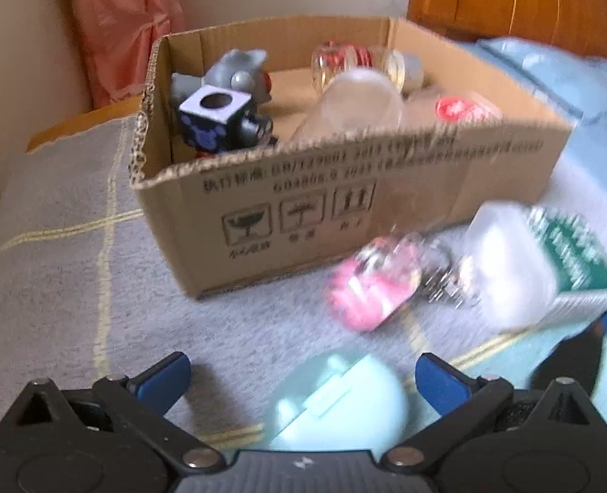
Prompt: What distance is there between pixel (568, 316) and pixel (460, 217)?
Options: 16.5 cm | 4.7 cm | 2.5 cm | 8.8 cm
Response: 8.8 cm

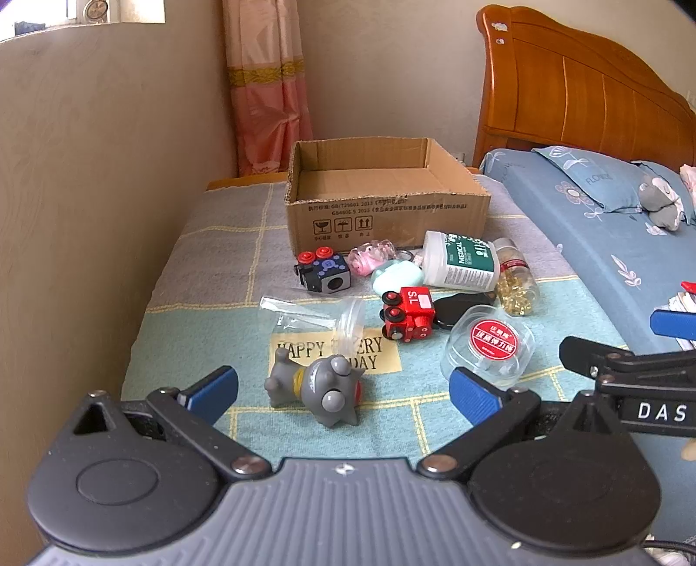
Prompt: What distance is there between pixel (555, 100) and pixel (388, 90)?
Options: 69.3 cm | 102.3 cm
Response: 69.3 cm

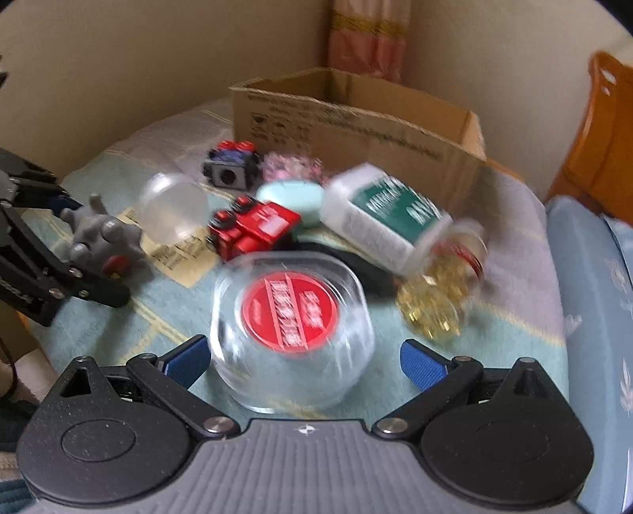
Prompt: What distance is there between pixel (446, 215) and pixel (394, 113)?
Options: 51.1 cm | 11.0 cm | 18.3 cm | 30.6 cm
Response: 30.6 cm

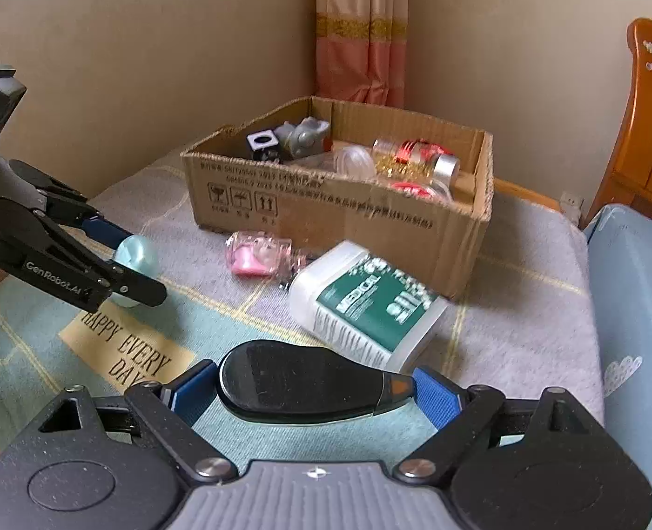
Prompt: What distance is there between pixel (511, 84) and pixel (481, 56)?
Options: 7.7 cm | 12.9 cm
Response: 12.9 cm

